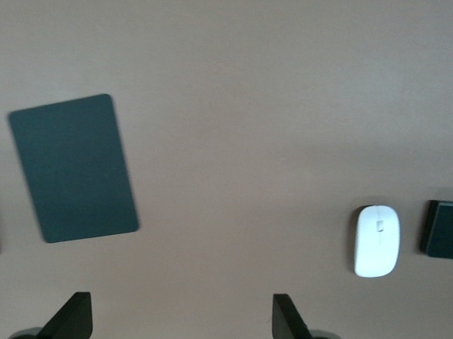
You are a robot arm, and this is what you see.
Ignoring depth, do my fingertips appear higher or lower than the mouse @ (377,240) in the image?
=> Lower
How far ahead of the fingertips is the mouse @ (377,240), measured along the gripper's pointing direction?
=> 10.7 inches
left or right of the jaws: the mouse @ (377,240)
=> Right
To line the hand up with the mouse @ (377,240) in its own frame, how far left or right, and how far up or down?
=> 10.3 inches to the right / 1.1 inches down
